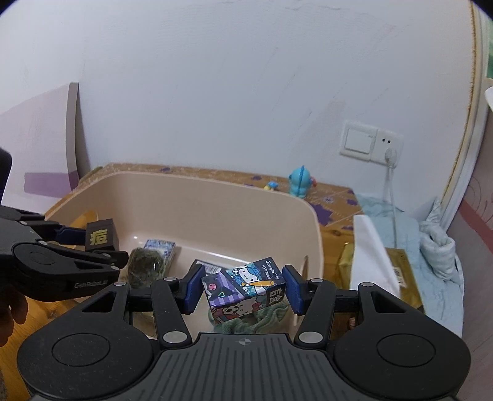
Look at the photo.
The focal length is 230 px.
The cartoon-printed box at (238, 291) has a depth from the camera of 11.9cm.
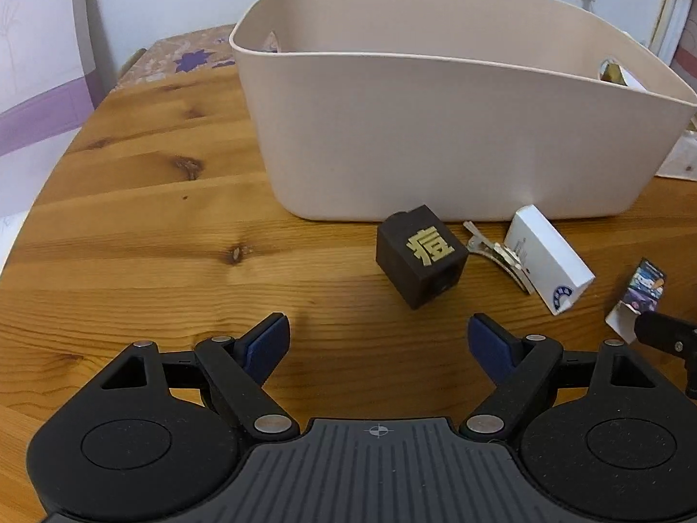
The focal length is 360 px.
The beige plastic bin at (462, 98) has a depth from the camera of 14.2cm.
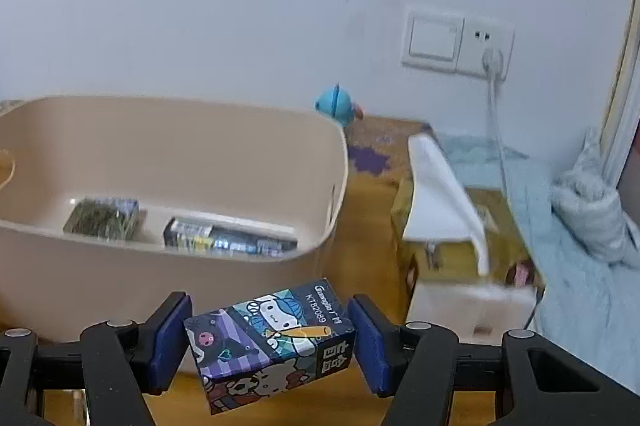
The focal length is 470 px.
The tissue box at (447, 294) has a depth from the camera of 29.8cm.
